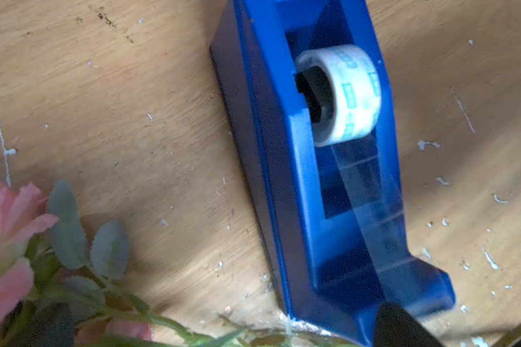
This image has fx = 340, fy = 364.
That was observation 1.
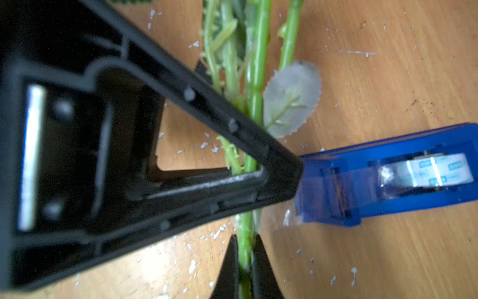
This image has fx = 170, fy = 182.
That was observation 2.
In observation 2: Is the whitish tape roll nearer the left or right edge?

Right

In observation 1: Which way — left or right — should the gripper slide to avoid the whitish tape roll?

Left

